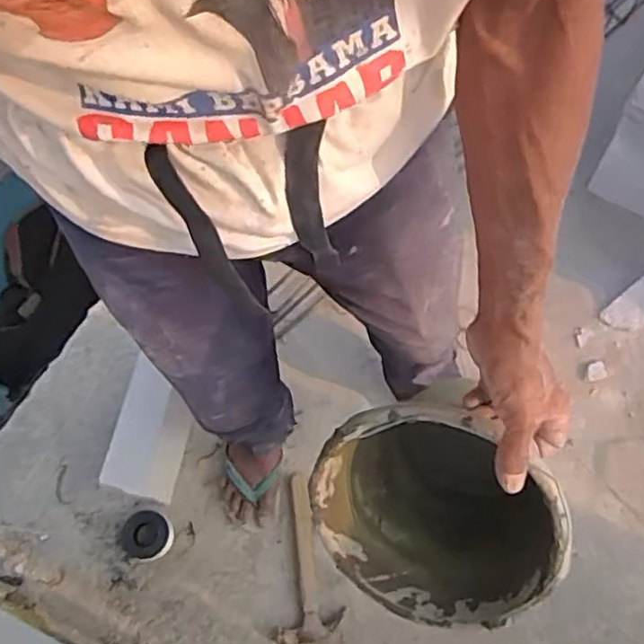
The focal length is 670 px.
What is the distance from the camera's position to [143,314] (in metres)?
0.65

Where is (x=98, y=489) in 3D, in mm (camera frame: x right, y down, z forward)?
(-416, 317, 1269)

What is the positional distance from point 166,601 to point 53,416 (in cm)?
42.3

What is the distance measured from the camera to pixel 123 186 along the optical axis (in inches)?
17.68

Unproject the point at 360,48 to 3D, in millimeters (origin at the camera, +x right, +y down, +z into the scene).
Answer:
(21, -145, 363)

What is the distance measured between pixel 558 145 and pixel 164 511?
1.08 m

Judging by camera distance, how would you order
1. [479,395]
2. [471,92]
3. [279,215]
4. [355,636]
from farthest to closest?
1. [355,636]
2. [479,395]
3. [279,215]
4. [471,92]

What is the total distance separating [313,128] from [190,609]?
1043mm

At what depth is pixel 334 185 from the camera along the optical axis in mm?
446

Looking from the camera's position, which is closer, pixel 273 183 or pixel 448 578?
pixel 273 183

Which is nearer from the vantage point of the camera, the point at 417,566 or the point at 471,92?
the point at 471,92

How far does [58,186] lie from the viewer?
0.49 m

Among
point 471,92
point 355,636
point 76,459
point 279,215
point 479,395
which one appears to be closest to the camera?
point 471,92

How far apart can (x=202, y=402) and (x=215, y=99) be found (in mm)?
518

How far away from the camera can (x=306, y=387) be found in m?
1.29

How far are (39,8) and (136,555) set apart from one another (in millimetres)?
1127

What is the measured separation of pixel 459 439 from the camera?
2.608 feet

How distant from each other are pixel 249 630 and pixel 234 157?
3.333ft

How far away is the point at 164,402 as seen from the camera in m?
1.23

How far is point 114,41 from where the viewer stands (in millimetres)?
312

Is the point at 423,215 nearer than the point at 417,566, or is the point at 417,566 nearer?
the point at 423,215

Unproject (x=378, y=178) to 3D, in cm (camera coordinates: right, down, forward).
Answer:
(4.2, -10.4, 48.7)

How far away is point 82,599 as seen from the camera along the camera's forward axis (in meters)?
1.21
